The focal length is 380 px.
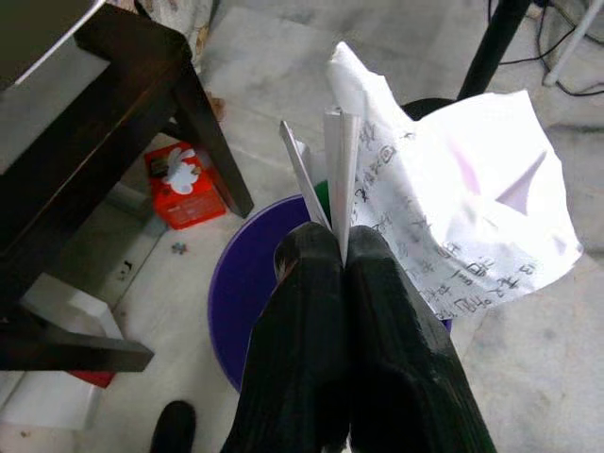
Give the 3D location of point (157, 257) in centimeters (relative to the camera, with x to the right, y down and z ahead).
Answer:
(-29.9, 6.9, 79.6)

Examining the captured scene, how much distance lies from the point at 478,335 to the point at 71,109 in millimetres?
707

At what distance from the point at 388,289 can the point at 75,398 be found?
0.804 metres

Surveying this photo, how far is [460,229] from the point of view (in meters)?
0.112

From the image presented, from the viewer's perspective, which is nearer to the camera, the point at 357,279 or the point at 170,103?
the point at 357,279

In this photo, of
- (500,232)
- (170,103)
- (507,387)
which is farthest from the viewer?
(507,387)

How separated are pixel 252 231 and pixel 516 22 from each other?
1.450ft

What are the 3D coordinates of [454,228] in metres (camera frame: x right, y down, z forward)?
(0.045, 0.001, 0.112)

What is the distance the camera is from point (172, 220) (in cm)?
76.3

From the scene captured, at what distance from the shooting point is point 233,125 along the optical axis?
2.882 feet

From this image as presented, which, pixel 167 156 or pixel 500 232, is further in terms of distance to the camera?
pixel 167 156

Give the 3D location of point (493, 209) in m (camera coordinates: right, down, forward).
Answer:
(0.055, -0.004, 0.111)

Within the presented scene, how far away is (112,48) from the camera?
408 mm

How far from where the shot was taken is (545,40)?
0.897 metres

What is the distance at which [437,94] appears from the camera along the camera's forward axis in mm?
866

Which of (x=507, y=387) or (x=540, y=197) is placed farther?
(x=507, y=387)

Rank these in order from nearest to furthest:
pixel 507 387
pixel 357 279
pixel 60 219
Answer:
pixel 357 279 → pixel 60 219 → pixel 507 387

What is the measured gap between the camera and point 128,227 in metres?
0.808

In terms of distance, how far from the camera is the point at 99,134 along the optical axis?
37.1cm

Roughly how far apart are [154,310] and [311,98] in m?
0.571

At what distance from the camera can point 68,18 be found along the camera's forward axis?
272 millimetres

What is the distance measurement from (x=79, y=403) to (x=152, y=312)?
0.623ft

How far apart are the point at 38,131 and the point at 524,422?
2.640 ft
